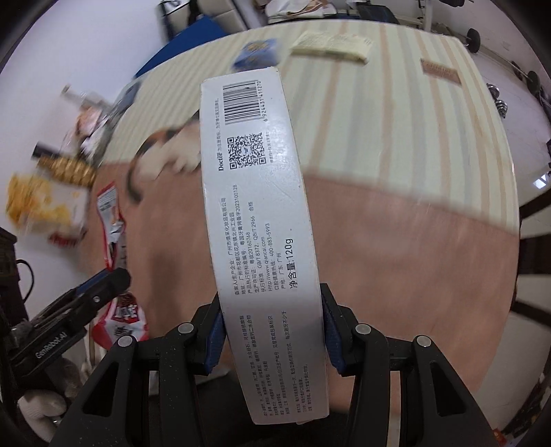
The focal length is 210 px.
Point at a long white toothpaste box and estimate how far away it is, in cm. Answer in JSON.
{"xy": [258, 206], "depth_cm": 9.0}
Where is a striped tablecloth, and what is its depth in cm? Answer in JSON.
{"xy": [395, 120], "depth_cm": 22.4}
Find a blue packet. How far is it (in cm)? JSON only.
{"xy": [256, 53], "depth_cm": 30.6}
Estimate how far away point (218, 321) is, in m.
0.082
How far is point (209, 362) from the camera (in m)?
0.062
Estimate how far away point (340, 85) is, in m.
0.262
